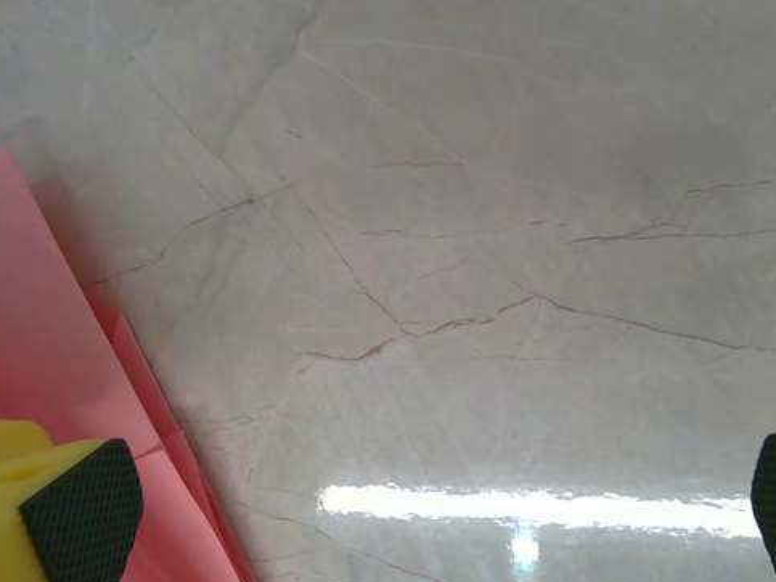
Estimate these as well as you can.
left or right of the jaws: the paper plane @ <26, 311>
left
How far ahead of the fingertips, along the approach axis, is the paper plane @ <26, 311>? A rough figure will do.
10 cm
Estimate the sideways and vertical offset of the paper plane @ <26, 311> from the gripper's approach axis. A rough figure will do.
left: 13 cm; down: 4 cm
